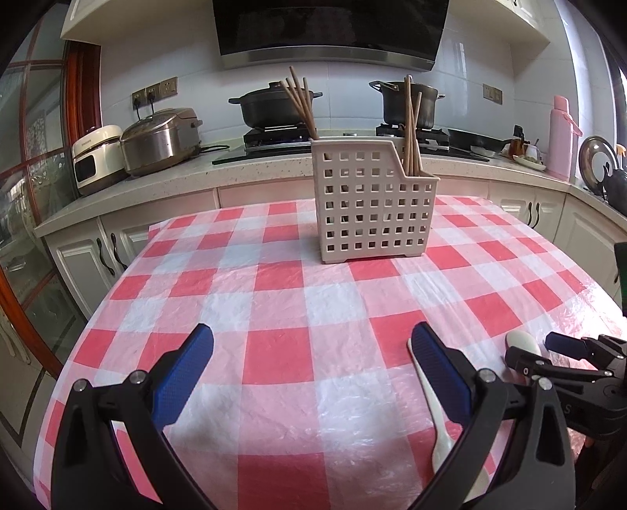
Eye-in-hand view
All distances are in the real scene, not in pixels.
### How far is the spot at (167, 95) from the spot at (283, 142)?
712 mm

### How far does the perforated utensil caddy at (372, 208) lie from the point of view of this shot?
264 mm

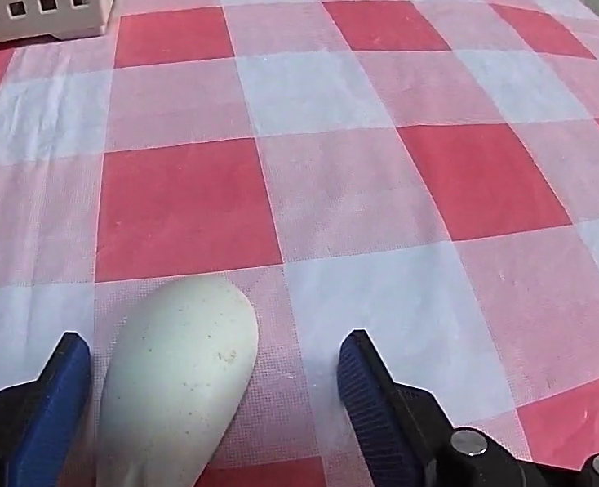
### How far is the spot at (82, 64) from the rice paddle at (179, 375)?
169 mm

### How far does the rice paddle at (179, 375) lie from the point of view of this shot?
111 mm

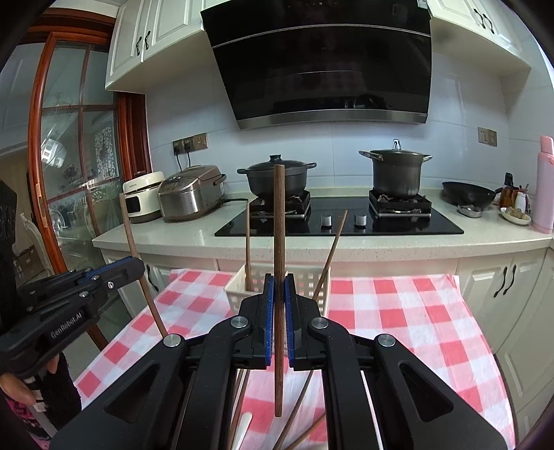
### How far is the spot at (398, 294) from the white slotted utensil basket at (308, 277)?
267 mm

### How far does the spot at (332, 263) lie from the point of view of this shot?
536 mm

